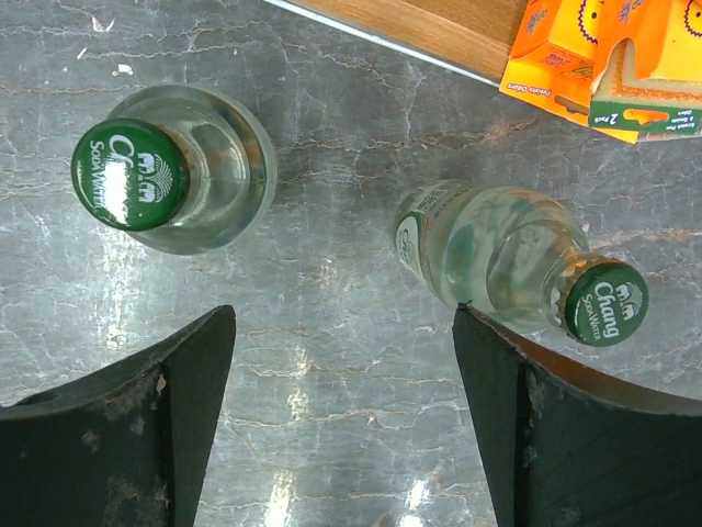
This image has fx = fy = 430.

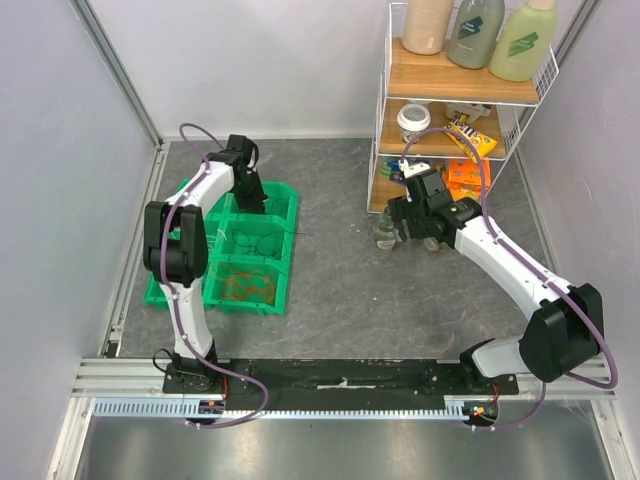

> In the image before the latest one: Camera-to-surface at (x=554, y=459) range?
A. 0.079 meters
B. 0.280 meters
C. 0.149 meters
A
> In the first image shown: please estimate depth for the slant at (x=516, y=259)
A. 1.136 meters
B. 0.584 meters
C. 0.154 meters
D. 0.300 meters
C
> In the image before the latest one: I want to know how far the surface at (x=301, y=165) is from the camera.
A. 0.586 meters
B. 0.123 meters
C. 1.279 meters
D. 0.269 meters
D
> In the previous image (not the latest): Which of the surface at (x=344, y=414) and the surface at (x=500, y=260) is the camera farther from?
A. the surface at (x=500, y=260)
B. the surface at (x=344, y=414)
B
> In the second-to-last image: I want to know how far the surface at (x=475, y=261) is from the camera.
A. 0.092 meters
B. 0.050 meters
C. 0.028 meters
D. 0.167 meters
D
